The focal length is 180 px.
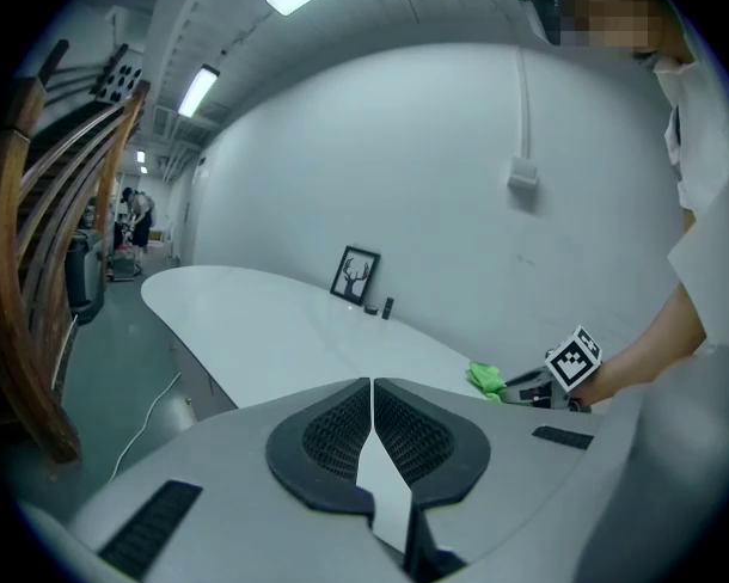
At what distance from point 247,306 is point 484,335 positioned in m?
0.680

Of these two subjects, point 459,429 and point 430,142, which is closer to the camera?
point 459,429

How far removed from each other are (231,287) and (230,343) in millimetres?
299

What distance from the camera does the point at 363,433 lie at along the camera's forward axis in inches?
3.51

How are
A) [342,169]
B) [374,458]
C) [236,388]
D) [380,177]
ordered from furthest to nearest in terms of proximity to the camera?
[342,169] > [380,177] > [236,388] > [374,458]

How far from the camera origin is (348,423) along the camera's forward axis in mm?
79

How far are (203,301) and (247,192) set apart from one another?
1134mm

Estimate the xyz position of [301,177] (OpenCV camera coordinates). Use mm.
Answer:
(-326, -592, 819)

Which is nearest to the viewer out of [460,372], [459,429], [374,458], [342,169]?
[459,429]

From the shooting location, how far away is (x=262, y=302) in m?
0.454

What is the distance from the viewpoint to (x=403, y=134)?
0.568 metres

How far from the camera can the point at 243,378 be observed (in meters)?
0.209

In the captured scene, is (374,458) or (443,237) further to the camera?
(443,237)

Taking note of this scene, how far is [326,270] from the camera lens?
2.504ft

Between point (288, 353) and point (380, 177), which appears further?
point (380, 177)

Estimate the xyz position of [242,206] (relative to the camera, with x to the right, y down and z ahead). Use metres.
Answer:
(-0.908, -0.632, 1.119)

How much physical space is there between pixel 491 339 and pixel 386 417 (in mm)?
557

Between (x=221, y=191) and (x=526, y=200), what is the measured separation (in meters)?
2.192

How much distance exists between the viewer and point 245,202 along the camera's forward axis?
43.03 inches

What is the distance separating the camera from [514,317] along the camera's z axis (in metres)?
0.450

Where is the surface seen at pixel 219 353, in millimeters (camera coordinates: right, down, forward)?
(-229, 97, 233)

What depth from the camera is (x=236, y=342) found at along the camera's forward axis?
272 mm

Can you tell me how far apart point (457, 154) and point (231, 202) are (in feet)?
5.313
